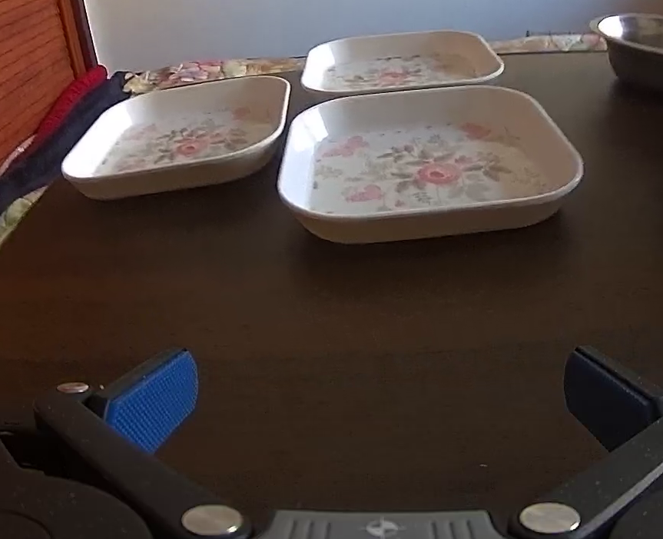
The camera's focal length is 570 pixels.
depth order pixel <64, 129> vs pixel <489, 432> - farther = Pixel <64, 129>.
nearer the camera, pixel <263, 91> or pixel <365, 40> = Pixel <263, 91>.
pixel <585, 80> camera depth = 407 mm.
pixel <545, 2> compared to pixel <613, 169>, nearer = Pixel <613, 169>.
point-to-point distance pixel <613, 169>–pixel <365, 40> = 283 mm.
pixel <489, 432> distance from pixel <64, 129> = 1092 mm.
